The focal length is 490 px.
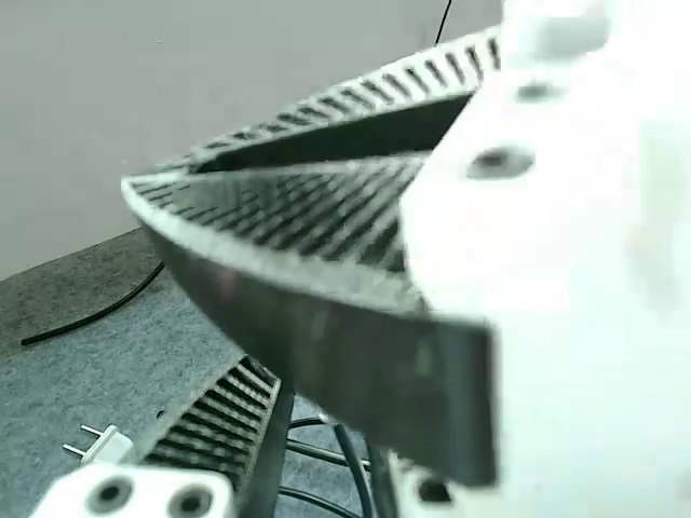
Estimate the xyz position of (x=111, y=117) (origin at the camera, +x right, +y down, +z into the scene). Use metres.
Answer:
(-0.191, -0.116, 0.401)

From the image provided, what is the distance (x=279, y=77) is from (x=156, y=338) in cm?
29.8

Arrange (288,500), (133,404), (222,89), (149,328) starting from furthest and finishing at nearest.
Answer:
(222,89) → (149,328) → (133,404) → (288,500)

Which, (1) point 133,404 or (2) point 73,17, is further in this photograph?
(2) point 73,17

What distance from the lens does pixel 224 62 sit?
0.451 meters

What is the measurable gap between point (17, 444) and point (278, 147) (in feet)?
0.917

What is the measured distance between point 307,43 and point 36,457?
0.429 metres

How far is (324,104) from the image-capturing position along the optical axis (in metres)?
0.083

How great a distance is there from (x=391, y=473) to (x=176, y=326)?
0.958 ft

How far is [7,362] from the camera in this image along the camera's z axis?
1.033ft

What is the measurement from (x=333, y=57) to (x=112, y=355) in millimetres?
384

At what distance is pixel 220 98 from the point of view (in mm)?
462

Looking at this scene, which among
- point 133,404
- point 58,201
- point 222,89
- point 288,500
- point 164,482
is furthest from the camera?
point 222,89

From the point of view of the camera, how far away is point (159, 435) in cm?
8.6

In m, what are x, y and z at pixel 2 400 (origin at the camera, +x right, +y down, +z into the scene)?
(-0.204, 0.084, 0.289)

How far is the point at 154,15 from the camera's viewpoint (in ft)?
1.290

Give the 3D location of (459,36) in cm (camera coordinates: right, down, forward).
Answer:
(15.7, -30.7, 67.5)

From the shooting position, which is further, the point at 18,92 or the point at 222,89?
the point at 222,89

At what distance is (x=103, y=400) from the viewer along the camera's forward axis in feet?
0.951

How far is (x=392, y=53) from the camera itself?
1.964ft

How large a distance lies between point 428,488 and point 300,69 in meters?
0.501

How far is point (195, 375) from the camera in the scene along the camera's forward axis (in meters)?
0.305

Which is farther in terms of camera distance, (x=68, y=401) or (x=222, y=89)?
(x=222, y=89)
